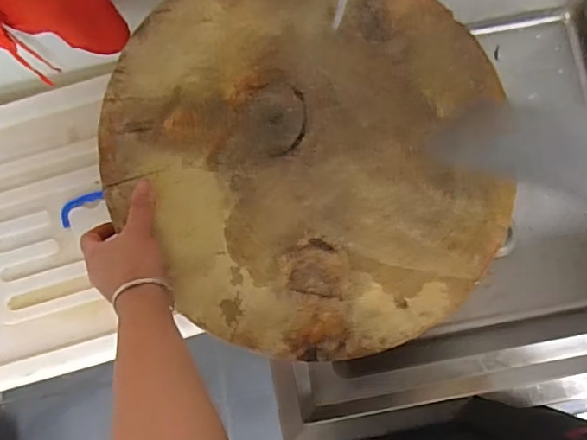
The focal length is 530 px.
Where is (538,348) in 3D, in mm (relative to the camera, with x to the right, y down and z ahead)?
(311, 164, 647)

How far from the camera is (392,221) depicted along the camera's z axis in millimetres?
594

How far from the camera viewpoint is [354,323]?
57.2 centimetres

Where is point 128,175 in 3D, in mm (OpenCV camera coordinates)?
(-174, -46, 568)

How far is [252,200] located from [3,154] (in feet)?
2.299

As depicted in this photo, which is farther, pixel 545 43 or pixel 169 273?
pixel 545 43

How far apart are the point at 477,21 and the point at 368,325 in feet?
2.144

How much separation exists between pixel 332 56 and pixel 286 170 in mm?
146

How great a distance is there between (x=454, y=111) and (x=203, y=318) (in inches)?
14.58

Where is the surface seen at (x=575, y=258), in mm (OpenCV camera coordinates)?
(492, 68, 892)

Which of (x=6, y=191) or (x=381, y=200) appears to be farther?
(x=6, y=191)

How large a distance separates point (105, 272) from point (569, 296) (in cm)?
76.0

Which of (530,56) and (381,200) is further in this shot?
(530,56)

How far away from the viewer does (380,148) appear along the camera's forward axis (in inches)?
24.12

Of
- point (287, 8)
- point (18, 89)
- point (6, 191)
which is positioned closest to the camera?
point (287, 8)

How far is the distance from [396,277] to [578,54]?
633mm

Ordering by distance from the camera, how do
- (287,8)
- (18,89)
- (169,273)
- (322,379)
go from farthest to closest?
(18,89) > (322,379) > (287,8) > (169,273)

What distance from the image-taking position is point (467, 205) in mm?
604

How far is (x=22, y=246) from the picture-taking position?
1056 millimetres

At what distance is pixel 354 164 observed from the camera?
1.999ft

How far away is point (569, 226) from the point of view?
887mm

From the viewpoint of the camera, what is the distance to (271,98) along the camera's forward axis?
604mm

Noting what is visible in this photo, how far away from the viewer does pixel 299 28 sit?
614 mm
